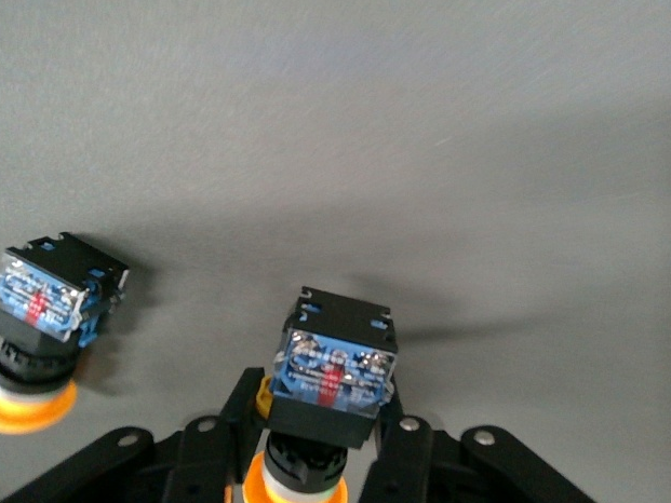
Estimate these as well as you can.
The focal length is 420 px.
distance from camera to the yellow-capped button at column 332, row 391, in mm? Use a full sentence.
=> From the viewpoint of this photo, the yellow-capped button at column 332, row 391 is 125 millimeters away.
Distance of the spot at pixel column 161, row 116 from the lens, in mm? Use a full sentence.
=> In camera coordinates, the spot at pixel column 161, row 116 has a depth of 158 millimeters.
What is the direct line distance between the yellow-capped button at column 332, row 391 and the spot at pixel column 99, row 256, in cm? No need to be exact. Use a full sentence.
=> The yellow-capped button at column 332, row 391 and the spot at pixel column 99, row 256 sit about 12 centimeters from each other.
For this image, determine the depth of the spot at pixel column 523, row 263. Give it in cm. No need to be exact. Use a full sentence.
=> Relative to the camera, the spot at pixel column 523, row 263 sits at a depth of 16 centimeters.
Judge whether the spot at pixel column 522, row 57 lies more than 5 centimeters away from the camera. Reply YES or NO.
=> YES
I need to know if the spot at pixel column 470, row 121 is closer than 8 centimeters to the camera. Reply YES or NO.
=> NO
